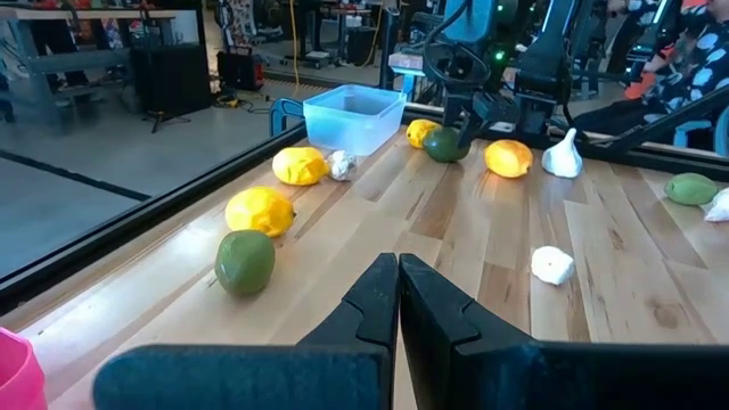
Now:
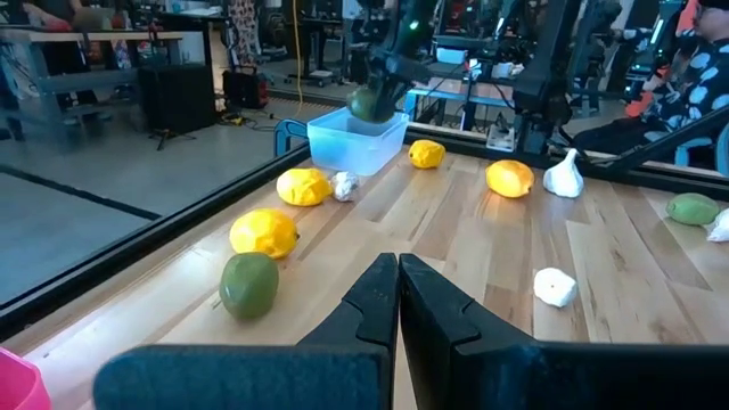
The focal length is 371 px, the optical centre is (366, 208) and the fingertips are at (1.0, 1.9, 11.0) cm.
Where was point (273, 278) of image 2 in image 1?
[269, 256]
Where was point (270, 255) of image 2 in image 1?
[266, 233]
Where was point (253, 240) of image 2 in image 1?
[249, 218]
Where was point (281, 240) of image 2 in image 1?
[277, 219]
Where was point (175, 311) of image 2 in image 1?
[171, 289]
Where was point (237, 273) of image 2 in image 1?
[233, 251]
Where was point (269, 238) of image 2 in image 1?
[265, 216]
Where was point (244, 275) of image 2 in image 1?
[239, 253]
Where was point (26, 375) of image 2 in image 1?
[19, 350]
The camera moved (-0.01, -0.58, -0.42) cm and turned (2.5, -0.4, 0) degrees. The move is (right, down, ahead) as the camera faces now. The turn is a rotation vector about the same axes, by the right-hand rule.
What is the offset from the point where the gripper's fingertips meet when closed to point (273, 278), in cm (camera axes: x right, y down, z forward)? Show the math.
In image 1: (269, 256)
Lens distortion: small
Corrected for the turn = (269, 256) rotated by (-2.5, 0.4, 0) degrees = (271, 272)
Shift in y = 272 - 278 = -6 px, too small to triangulate
Depth by eye ≈ 30.6 cm
Right of the camera = (x - centre x) × depth / focal length = (273 - 366) × 30.6 / 371 = -7.7 cm
Down from the camera = (y - centre y) × depth / focal length = (278 - 208) × 30.6 / 371 = 5.8 cm
Offset = (right, down, depth) - fingertips = (-7.7, 5.8, 30.6) - (1.0, 1.9, 11.0) = (-8.7, 3.9, 19.6) cm
Between the fingers? no
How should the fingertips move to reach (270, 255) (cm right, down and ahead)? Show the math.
In image 1: (266, 233)
Lens distortion: small
Corrected for the turn = (266, 233) rotated by (-2.5, 0.4, 0) degrees = (268, 249)
Shift in y = 249 - 255 = -6 px, too small to triangulate
Depth by eye ≈ 35.3 cm
Right of the camera = (x - centre x) × depth / focal length = (270 - 366) × 35.3 / 371 = -9.1 cm
Down from the camera = (y - centre y) × depth / focal length = (255 - 208) × 35.3 / 371 = 4.5 cm
Offset = (right, down, depth) - fingertips = (-9.1, 4.5, 35.3) - (1.0, 1.9, 11.0) = (-10.1, 2.6, 24.3) cm
Between the fingers? no
